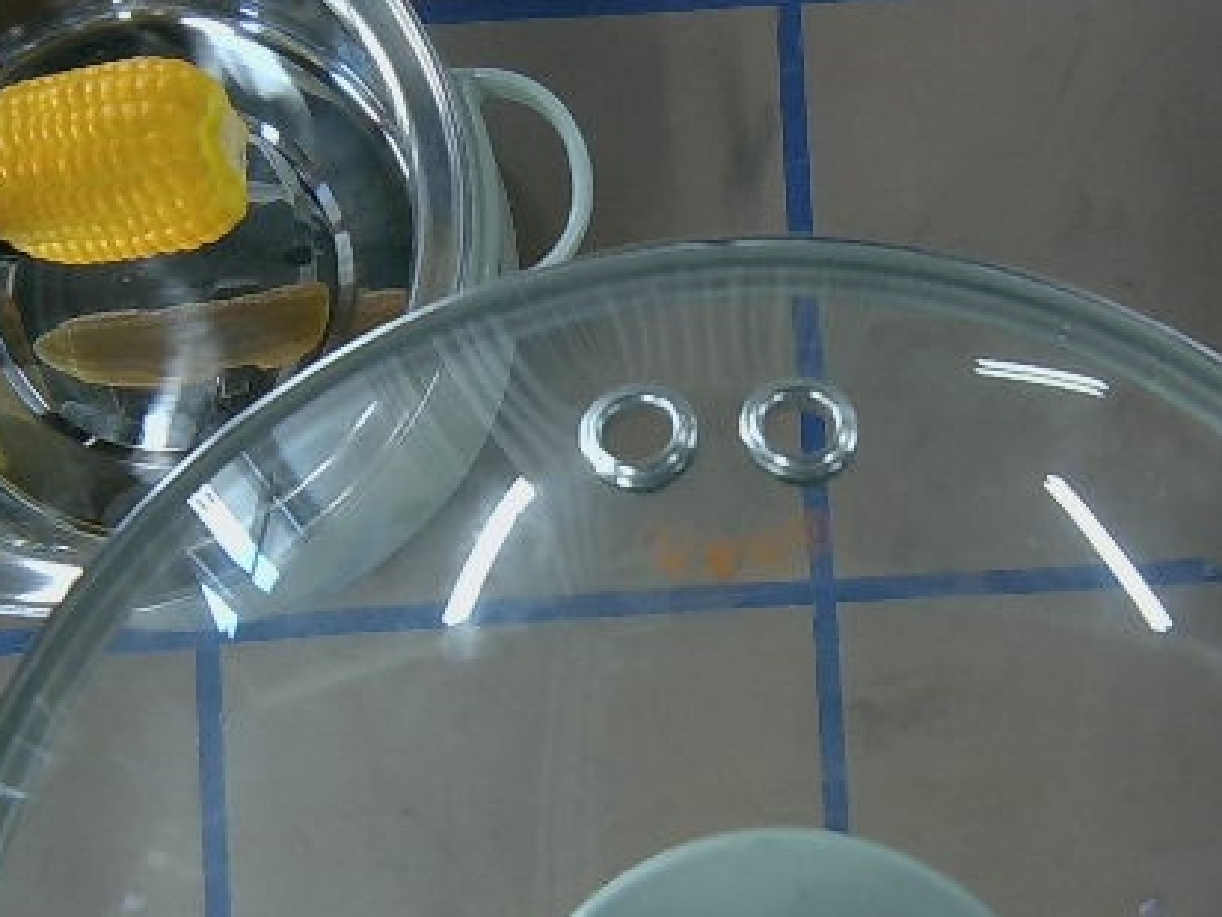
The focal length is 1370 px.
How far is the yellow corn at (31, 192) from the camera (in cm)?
34.6
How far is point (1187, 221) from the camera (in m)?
0.54
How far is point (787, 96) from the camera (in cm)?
53.8
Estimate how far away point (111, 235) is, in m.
0.37
